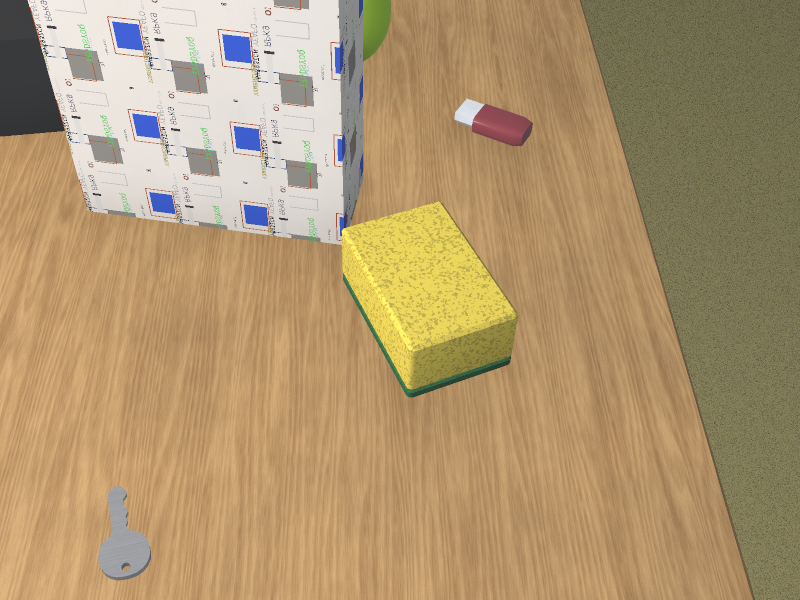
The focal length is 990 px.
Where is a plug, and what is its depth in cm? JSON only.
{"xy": [494, 122], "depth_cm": 64.5}
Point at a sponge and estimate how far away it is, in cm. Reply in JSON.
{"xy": [427, 298], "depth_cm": 50.2}
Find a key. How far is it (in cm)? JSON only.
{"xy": [122, 543], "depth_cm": 44.8}
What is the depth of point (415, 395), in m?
0.509
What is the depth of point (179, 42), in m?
0.495
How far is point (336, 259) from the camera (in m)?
0.576
